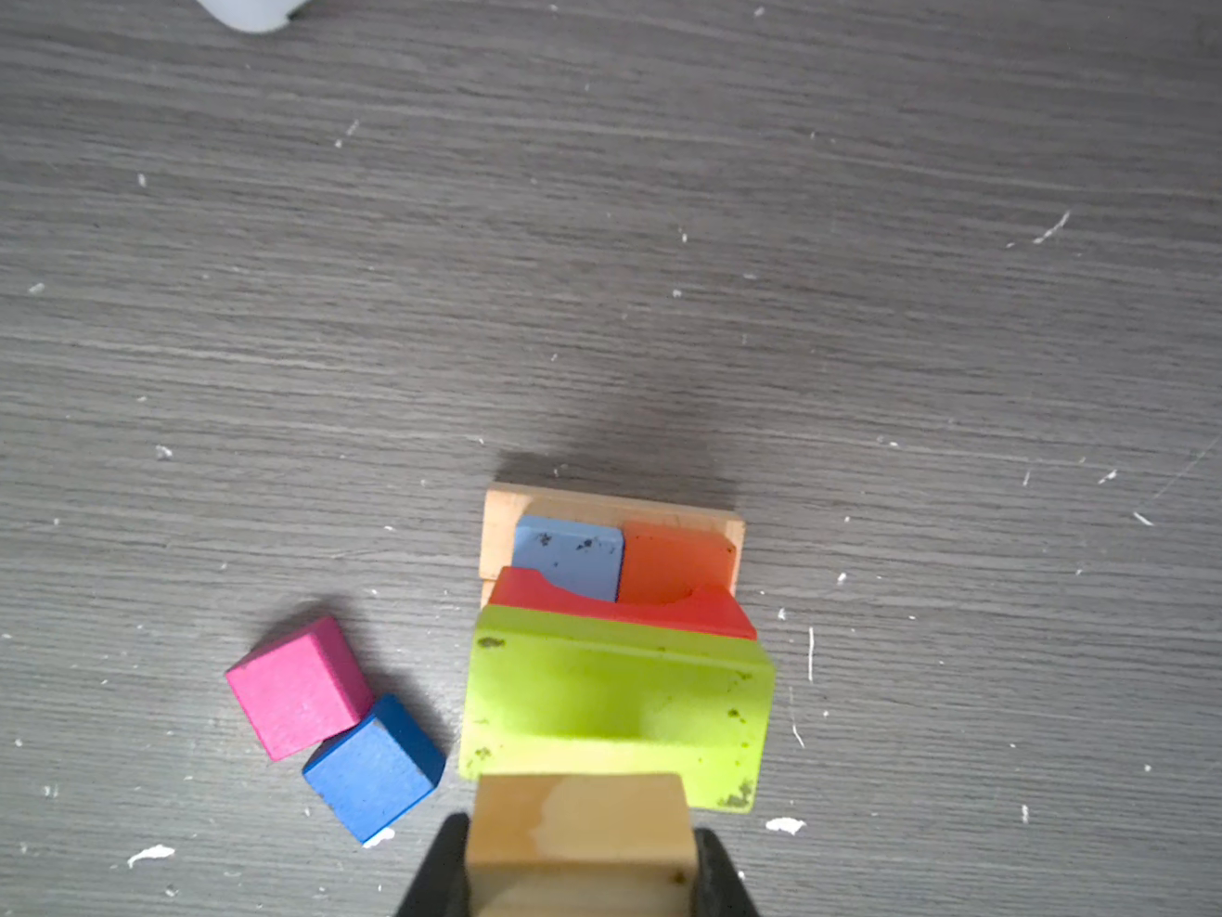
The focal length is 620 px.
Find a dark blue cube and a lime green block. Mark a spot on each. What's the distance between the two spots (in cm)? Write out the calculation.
Dark blue cube: pixel (375, 768), depth ~ 18.7 cm
Lime green block: pixel (585, 694), depth ~ 12.1 cm
Offset in the image plane ~ 7.7 cm
Depth offset = 18.7 - 12.1 = 6.6 cm
Total distance = sqrt(offset in the image plane**2 + depth offset**2) = sqrt(7.7**2 + 6.6**2) = 10.1 cm
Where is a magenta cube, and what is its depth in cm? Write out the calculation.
Location: (301, 690)
Opposite edges: (278, 643), (326, 738)
Size in the image = sqrt((326 - 278)**2 + (738 - 643)**2) = 106 px
Physical size ~ 3.0 cm
Distance = focal length * physical size / size in the image = 620 * 3.0 / 106 = 17.5 cm
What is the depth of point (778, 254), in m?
0.177
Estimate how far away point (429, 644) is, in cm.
19.6
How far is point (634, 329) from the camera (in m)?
0.179
